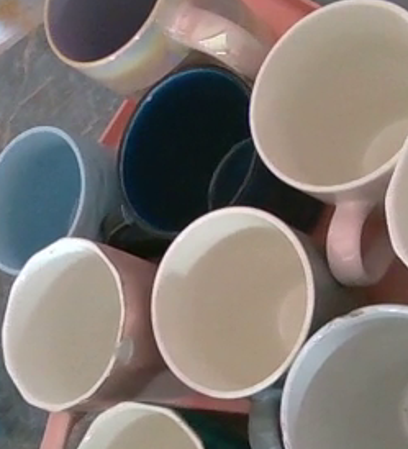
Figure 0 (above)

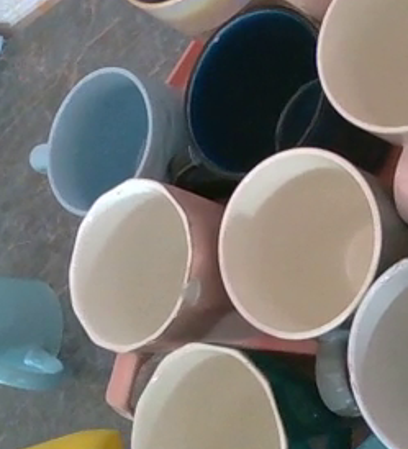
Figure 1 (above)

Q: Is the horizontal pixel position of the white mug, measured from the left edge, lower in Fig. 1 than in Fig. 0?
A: No
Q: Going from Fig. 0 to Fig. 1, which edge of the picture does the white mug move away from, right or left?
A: Left
